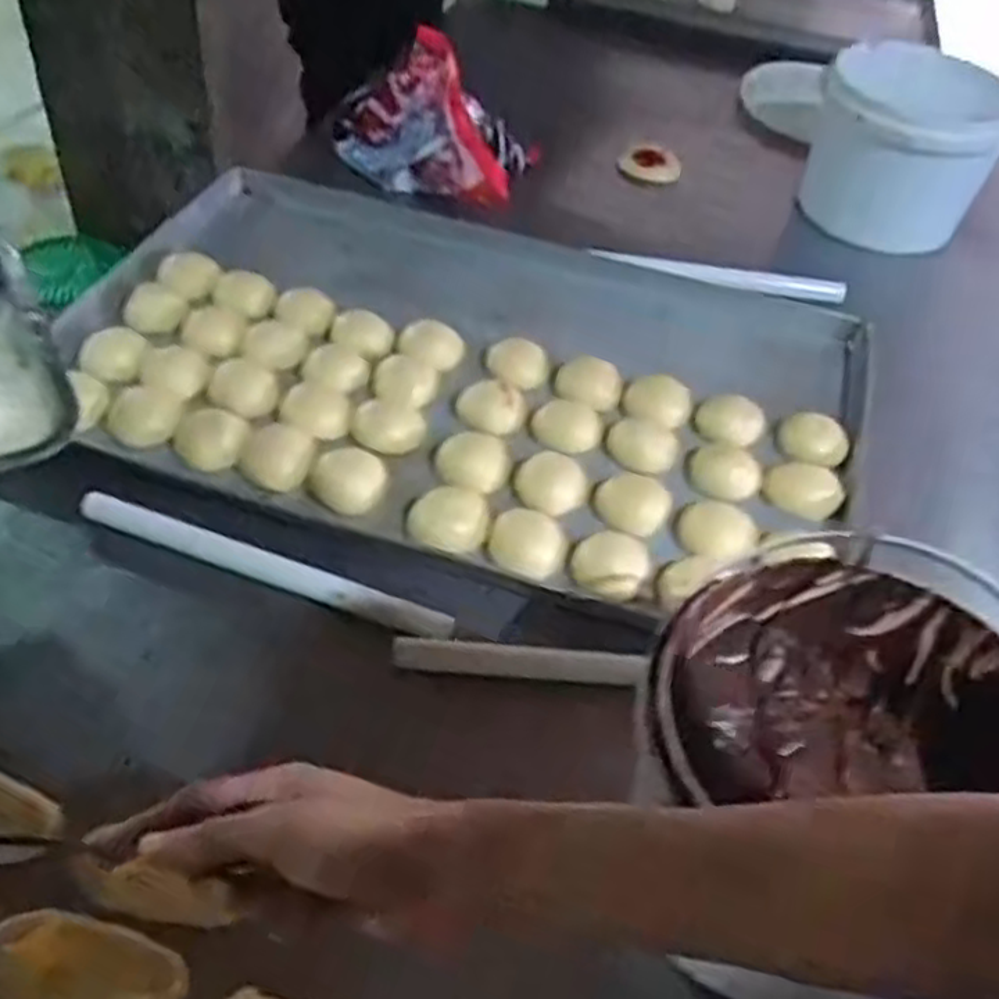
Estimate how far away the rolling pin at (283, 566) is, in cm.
69.5
